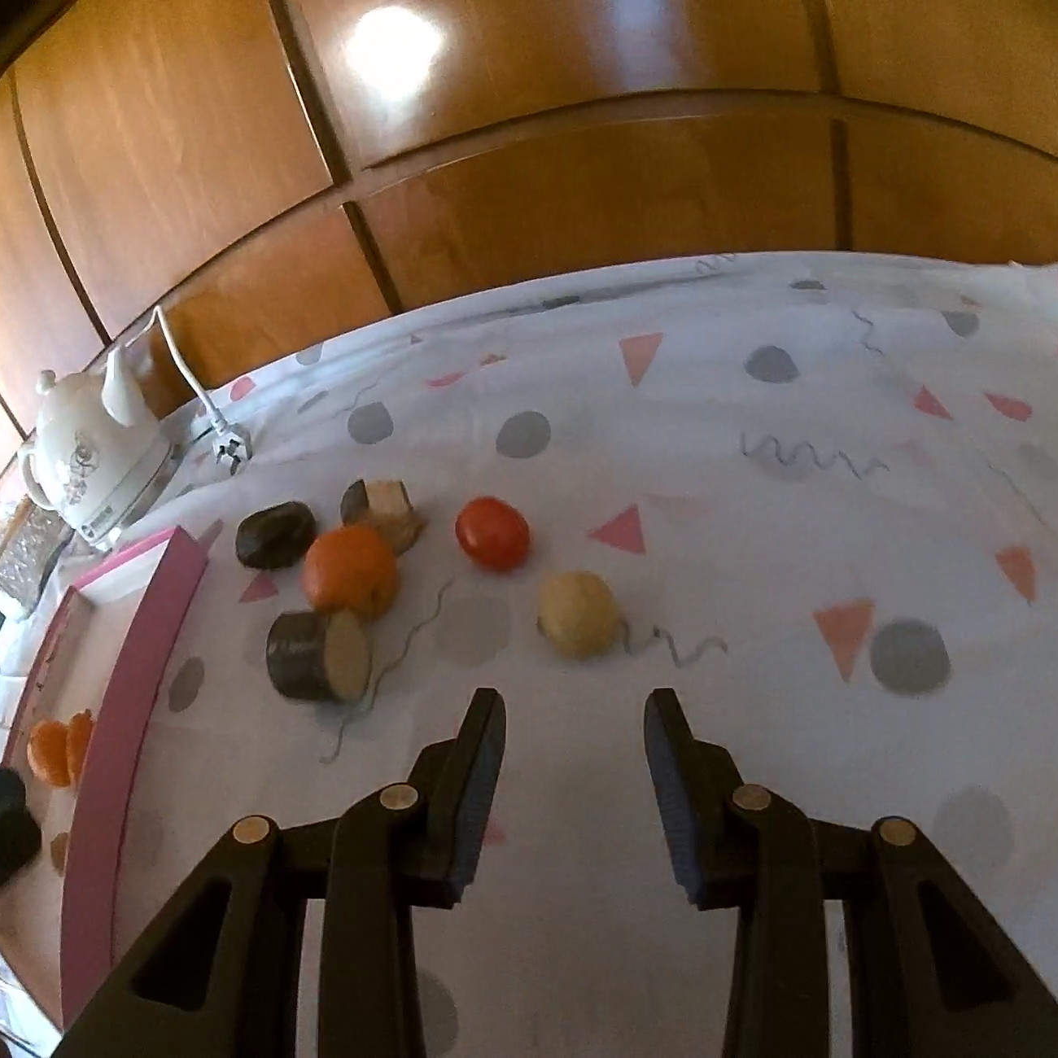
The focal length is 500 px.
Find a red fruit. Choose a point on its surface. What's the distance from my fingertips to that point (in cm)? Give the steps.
Where the fingertips would meet: at (576, 705), depth ~ 12.9 cm
Red fruit: at (493, 531), depth ~ 18.5 cm
Ahead = object depth - fingertip depth = 18.5 - 12.9 = 5.6 cm
Right of the fingertips ~ -3.0 cm
Down from the fingertips ~ -5.0 cm
Distance = sqrt(ahead**2 + right**2 + down**2) = sqrt(5.6**2 + (-3.0)**2 + (-5.0)**2) = 8.1 cm
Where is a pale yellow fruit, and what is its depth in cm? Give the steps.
Position in the image: (579, 613)
Edges: (567, 571), (590, 657)
Span in the image = sqrt((590 - 567)**2 + (657 - 571)**2) = 89 px
Actual span ~ 2.9 cm
Depth = focal length * actual span / span in the image = 500 * 2.9 / 89 = 16.3 cm
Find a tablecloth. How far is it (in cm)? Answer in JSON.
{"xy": [748, 505], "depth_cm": 19.1}
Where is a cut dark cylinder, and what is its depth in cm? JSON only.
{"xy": [316, 656], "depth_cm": 14.8}
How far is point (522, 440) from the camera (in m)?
0.248
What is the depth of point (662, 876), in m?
0.113
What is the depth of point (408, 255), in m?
0.340
